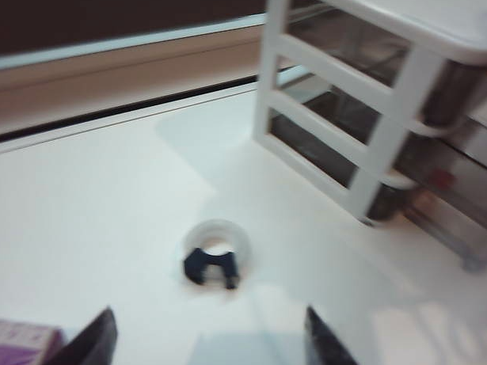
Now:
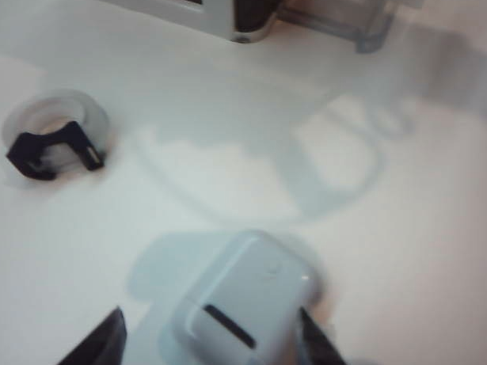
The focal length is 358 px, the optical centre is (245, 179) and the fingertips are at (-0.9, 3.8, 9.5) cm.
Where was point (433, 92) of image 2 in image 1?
out of view
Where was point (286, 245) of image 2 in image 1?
out of view
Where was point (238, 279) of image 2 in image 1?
out of view
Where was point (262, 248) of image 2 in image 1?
out of view
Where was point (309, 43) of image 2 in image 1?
[422, 244]
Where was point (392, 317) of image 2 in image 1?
out of view
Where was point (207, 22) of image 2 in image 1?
[346, 202]
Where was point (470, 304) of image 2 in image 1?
out of view
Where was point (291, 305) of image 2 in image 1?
out of view
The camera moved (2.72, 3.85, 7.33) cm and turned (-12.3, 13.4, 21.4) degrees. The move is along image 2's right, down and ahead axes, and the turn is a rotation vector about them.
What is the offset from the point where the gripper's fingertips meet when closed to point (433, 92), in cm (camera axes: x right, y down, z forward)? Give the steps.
Same point in image 1: out of view, so can't triangulate
Depth by eye ≈ 22.1 cm
Right of the camera = (x - centre x) × depth / focal length = (433 - 245) × 22.1 / 358 = 11.6 cm
Down from the camera = (y - centre y) × depth / focal length = (92 - 179) × 22.1 / 358 = -5.4 cm
From the fingertips = (right, down, depth) - fingertips = (11.6, -5.4, 22.1) - (-0.9, 3.8, 9.5) = (12.5, -9.2, 12.6) cm
Between the fingers? no
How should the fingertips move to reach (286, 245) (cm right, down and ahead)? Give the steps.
Same point in image 1: out of view, so can't triangulate
Depth by eye ≈ 16.7 cm
Right of the camera = (x - centre x) × depth / focal length = (286 - 245) × 16.7 / 358 = 1.9 cm
Down from the camera = (y - centre y) × depth / focal length = (245 - 179) × 16.7 / 358 = 3.1 cm
From the fingertips = (right, down, depth) - fingertips = (1.9, 3.1, 16.7) - (-0.9, 3.8, 9.5) = (2.8, -0.7, 7.2) cm
Between the fingers? no
